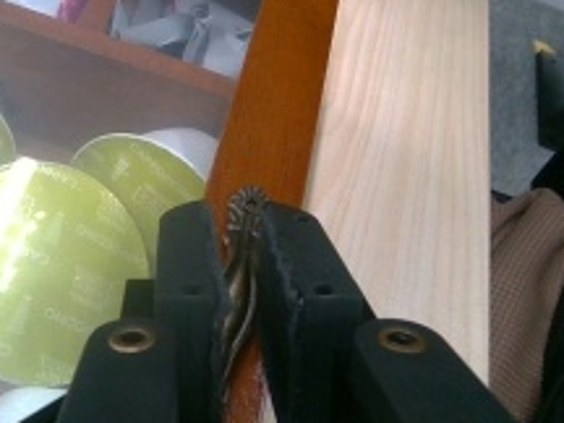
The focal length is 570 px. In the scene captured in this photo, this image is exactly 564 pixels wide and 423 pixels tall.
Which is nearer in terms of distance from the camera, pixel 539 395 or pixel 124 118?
pixel 124 118

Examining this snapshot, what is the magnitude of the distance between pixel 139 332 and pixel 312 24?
0.129m

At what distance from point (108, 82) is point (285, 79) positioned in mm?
50

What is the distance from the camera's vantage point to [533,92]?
5.041ft

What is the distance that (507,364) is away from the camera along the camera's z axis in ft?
0.858

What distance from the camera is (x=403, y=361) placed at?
7.2 cm

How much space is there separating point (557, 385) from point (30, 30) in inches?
9.91

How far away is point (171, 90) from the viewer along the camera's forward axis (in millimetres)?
156

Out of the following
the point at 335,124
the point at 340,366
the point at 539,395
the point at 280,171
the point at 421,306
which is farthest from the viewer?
the point at 539,395

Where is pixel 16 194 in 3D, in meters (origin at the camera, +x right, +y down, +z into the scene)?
(-0.056, -0.004, 0.112)

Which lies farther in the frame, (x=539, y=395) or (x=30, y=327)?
(x=539, y=395)

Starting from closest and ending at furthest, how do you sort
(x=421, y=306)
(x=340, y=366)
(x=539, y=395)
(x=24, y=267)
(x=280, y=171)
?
(x=340, y=366), (x=24, y=267), (x=280, y=171), (x=421, y=306), (x=539, y=395)

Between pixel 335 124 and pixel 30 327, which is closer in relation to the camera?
pixel 30 327

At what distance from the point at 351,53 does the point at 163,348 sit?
0.707ft

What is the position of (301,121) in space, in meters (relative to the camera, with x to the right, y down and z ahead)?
(0.004, -0.024, 0.153)

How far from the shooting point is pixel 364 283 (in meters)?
0.201

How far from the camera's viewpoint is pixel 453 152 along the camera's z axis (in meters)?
0.251

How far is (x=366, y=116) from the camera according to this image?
0.244 meters

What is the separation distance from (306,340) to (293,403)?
10mm

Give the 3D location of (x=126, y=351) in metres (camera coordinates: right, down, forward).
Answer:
(-0.019, 0.017, 0.068)

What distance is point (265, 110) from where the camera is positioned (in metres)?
0.151

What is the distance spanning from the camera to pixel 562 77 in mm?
1576

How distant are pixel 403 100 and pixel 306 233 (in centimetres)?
17.6
